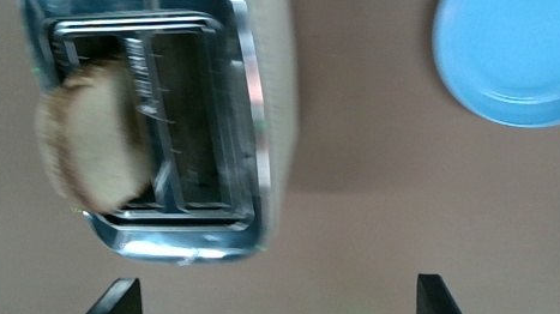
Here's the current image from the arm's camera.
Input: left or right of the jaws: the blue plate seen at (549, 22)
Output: right
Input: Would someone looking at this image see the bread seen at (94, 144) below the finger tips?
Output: no
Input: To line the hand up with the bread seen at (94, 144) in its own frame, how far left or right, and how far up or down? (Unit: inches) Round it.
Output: left 5 in, then up 1 in
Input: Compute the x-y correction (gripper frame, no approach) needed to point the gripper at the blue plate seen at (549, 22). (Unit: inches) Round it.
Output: right 9 in, then up 5 in
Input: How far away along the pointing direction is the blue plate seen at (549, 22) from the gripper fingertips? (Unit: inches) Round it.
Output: ~11 in
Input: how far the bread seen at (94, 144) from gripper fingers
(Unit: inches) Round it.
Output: ~8 in
